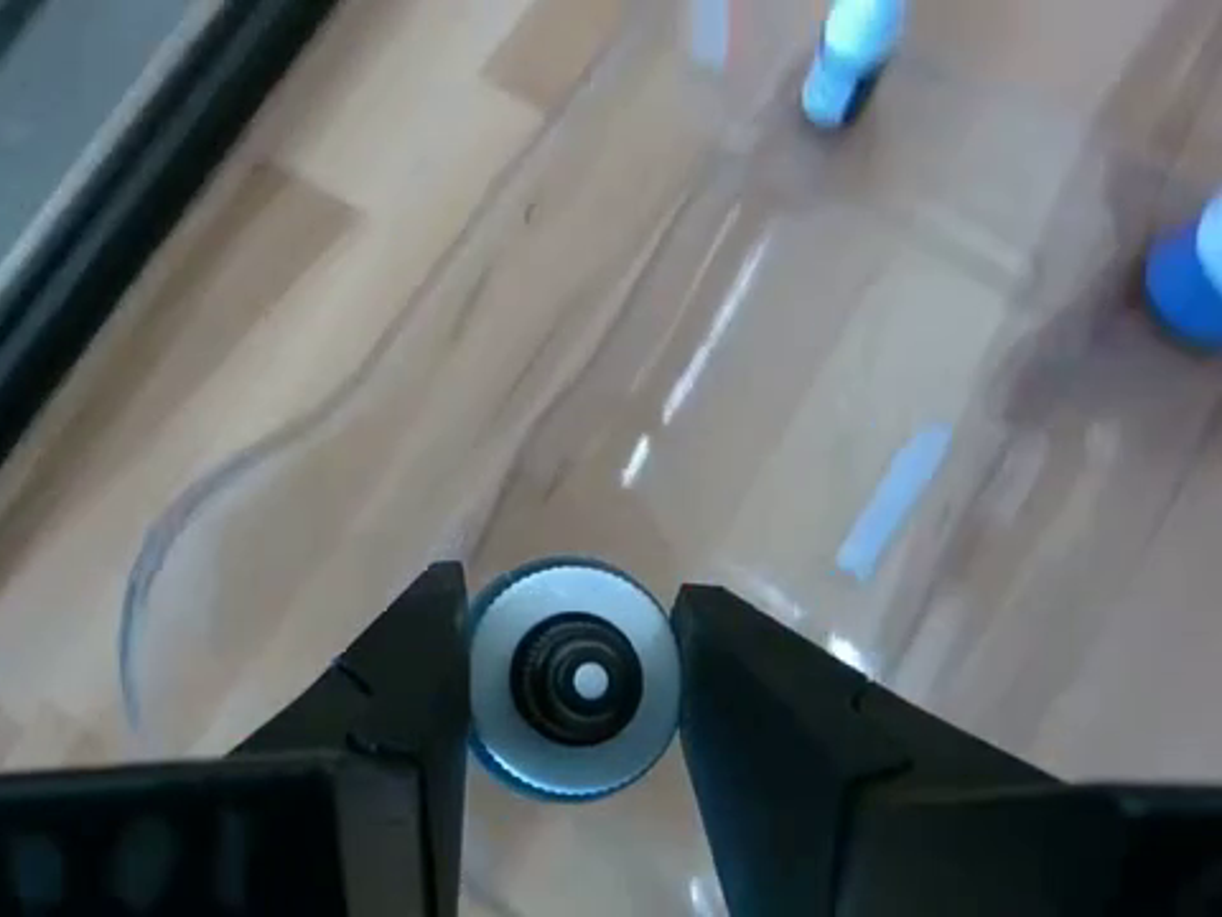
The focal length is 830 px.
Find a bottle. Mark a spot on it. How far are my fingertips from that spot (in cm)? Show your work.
Where the fingertips would meet: at (592, 610), depth ~ 11.0 cm
Bottle: at (861, 42), depth ~ 20.1 cm
Ahead = object depth - fingertip depth = 20.1 - 11.0 = 9.1 cm
Right of the fingertips ~ 7.5 cm
Down from the fingertips ~ -12.3 cm
Straight-line distance = sqrt(ahead**2 + right**2 + down**2) = sqrt(9.1**2 + 7.5**2 + (-12.3)**2) = 17.0 cm
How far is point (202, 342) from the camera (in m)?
0.240
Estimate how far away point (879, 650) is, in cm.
20.3
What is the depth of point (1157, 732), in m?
0.192
